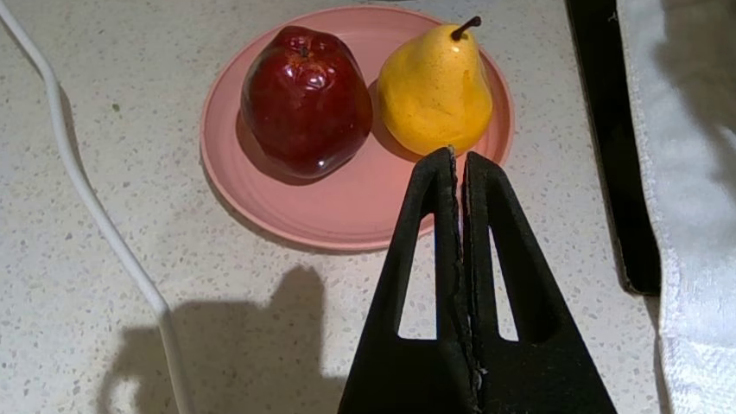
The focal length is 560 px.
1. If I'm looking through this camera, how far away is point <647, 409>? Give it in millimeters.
284 mm or so.
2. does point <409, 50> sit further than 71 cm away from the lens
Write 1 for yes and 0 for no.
0
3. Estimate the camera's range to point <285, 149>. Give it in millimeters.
316 mm or so.
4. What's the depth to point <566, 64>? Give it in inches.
Roughly 16.4 in from the viewpoint.
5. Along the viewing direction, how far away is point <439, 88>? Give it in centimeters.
Estimated at 31.1 cm.
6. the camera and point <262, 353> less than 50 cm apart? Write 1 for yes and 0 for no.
1
